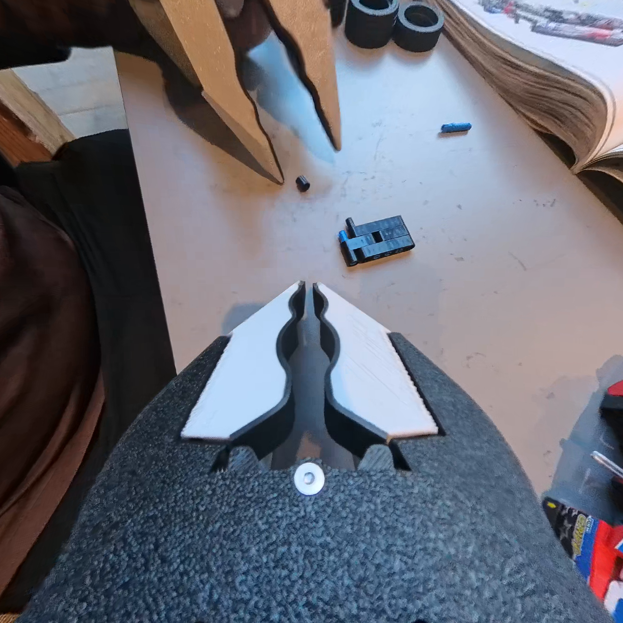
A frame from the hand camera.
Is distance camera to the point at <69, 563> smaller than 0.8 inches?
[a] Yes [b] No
[b] No
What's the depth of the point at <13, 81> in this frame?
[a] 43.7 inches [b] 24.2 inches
[b] 24.2 inches
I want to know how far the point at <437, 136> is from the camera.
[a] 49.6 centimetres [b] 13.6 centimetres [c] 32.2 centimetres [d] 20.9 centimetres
[d] 20.9 centimetres
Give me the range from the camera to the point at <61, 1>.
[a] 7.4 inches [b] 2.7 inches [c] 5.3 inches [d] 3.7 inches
[a] 7.4 inches
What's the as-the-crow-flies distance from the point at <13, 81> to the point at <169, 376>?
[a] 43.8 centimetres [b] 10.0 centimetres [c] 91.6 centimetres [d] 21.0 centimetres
[c] 91.6 centimetres
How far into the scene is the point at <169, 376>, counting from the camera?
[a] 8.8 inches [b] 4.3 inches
[a] 8.8 inches
